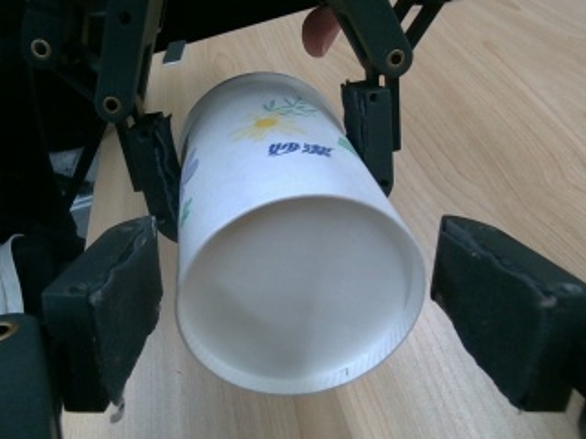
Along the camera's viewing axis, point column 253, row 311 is 92 mm out.
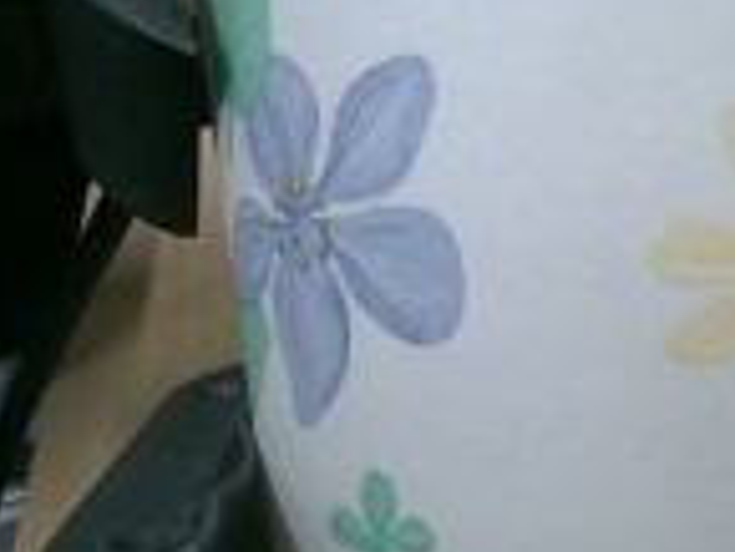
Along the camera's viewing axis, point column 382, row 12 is 64 mm out.
